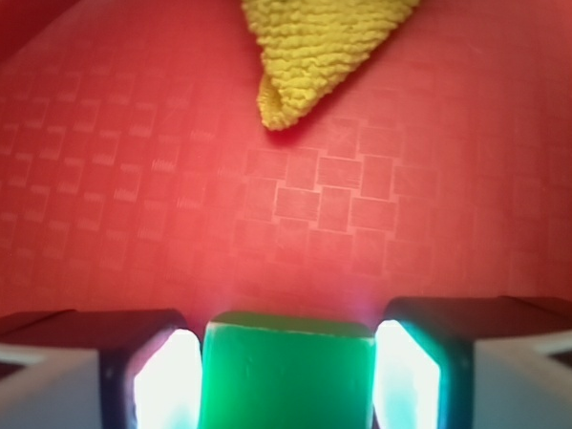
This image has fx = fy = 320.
[INFO] camera-to-surface at (168, 247) distance: 7.9cm
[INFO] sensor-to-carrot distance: Not in the image
